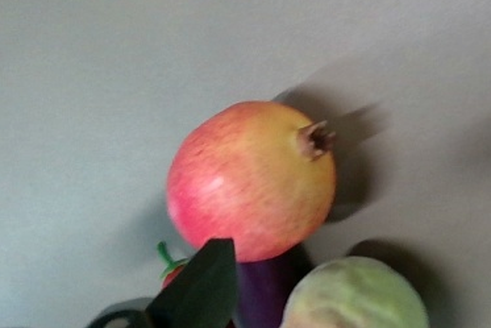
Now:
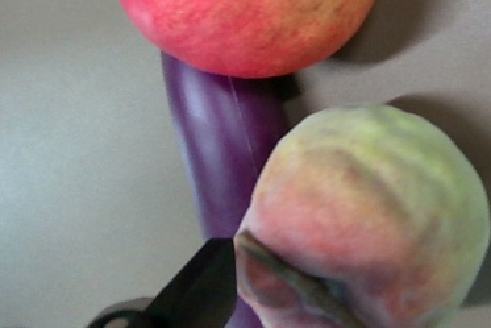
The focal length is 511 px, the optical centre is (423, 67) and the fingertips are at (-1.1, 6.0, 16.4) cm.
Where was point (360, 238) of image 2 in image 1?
out of view
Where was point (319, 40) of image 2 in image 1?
[301, 237]
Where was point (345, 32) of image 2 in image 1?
[317, 225]
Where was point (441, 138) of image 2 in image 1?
[392, 283]
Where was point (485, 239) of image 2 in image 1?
out of view
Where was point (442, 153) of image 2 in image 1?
[393, 297]
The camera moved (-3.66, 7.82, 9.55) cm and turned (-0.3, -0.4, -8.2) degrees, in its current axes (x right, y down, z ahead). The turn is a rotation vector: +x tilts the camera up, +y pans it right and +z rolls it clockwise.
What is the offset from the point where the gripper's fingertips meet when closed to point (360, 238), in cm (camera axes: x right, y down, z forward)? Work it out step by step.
In image 1: out of view, so can't triangulate
Estimated depth ≈ 12.9 cm
Right of the camera = (x − centre x) × depth / focal length = (360 − 423) × 12.9 / 511 = -1.6 cm
Down from the camera = (y − centre y) × depth / focal length = (238 − 67) × 12.9 / 511 = 4.3 cm
From the fingertips = (right, down, depth) − fingertips = (-1.6, 4.3, 12.9) − (-1.1, 6.0, 16.4) = (-0.5, -1.7, -3.5) cm
Between the fingers? no
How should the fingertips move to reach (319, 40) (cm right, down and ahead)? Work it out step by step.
In image 1: (301, 237)
Lens distortion: small
Corrected for the turn = (301, 237) rotated by (0.3, 0.4, 8.2) degrees = (282, 215)
Shift in y = 215 − 40 = 175 px
Pixels from centre = 215 − 67 = 148 px
Depth = (focal length × move down − pixels from centre × move ahead) / shift = (511 × 7.82 − 148 × 9.55) / 175 = (3996.02 − 1413.4) / 175 = 2582.62 / 175 = 14.8 cm
Right of the camera = (x − centre x) × depth / focal length = (319 − 423) × 14.8 / 511 = -3.0 cm
Down from the camera = (y − centre y) × depth / focal length = (40 − 67) × 14.8 / 511 = -0.8 cm
From the fingertips = (right, down, depth) − fingertips = (-3.0, -0.8, 14.8) − (-1.1, 6.0, 16.4) = (-1.9, -6.8, -1.6) cm
Between the fingers? no
